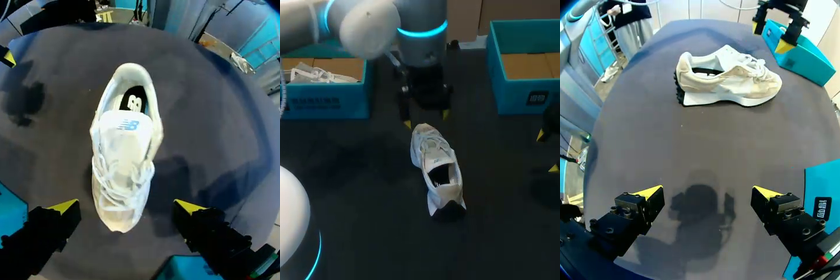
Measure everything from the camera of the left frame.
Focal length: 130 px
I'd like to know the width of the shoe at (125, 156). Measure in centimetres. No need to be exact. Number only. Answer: 9
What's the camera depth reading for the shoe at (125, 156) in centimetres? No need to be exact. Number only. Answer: 17
